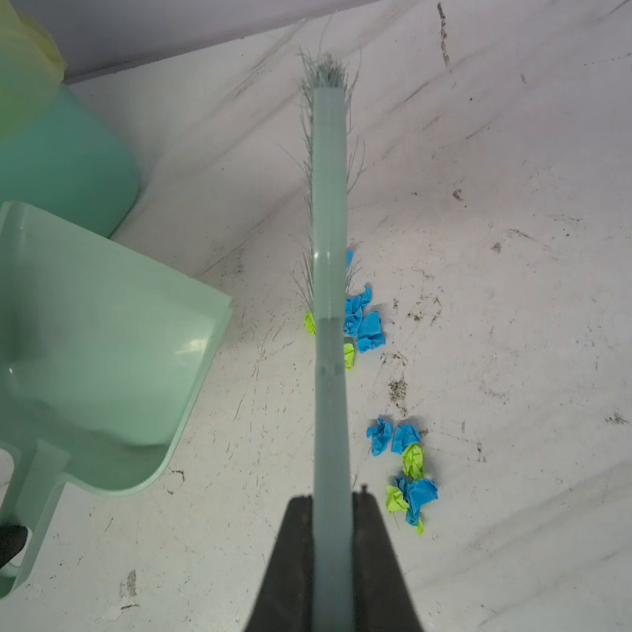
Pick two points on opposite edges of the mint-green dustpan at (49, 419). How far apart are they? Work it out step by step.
Real span ≈ 17.0 cm
Edges: (5, 523), (123, 247)
Apparent span = √((123 - 5)² + (523 - 247)²) = 300 px
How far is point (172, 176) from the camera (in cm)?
43.6
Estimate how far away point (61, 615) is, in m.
0.353
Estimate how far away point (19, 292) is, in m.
0.249
